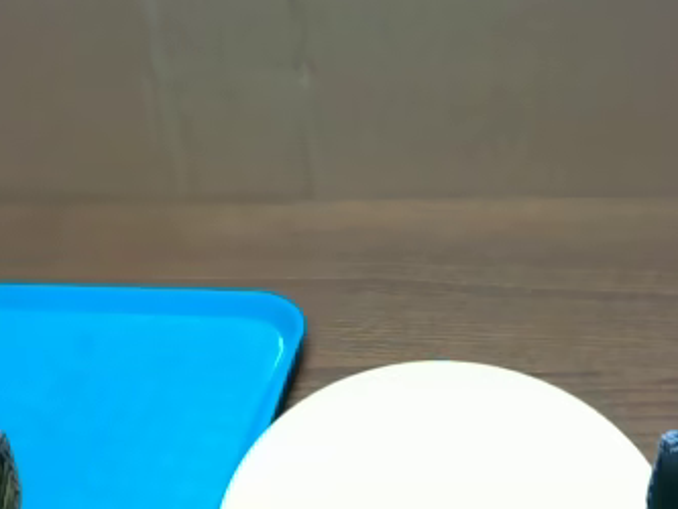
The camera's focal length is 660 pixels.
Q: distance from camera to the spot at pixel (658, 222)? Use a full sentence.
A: The distance between the lens and the spot at pixel (658, 222) is 55.0 centimeters.
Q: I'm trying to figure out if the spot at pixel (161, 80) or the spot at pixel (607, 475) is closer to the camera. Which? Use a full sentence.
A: When the spot at pixel (161, 80) and the spot at pixel (607, 475) are compared by distance to the camera, the closer is the spot at pixel (607, 475).
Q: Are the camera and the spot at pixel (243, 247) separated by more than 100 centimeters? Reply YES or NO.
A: NO
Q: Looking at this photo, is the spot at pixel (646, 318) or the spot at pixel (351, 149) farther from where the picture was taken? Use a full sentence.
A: Comparing the spot at pixel (351, 149) and the spot at pixel (646, 318), the more distant object is the spot at pixel (351, 149).
